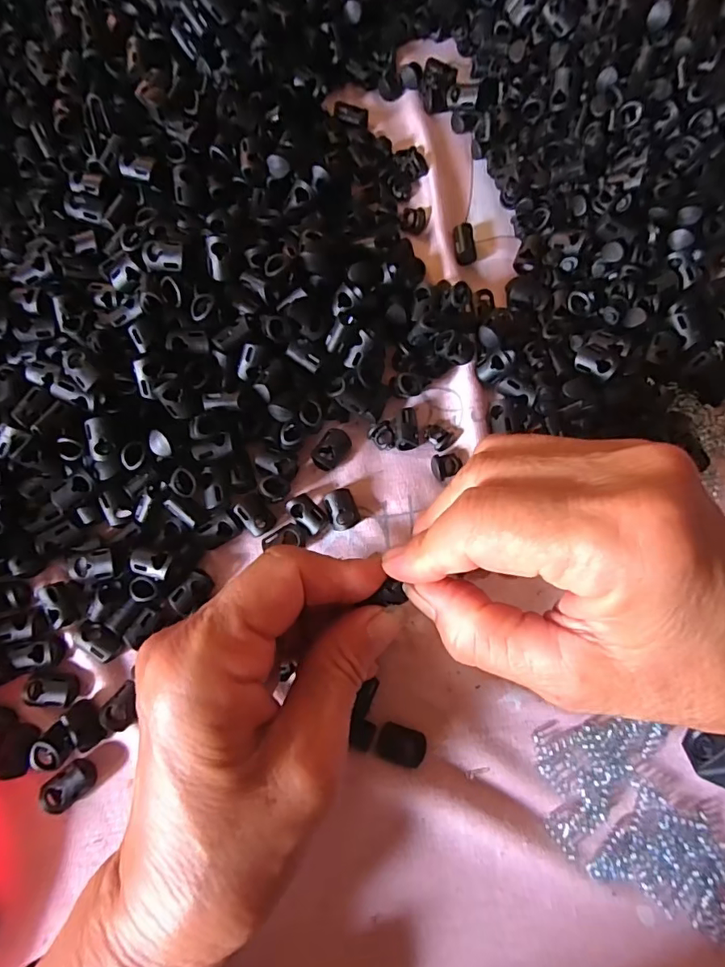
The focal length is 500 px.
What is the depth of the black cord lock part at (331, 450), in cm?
25.1
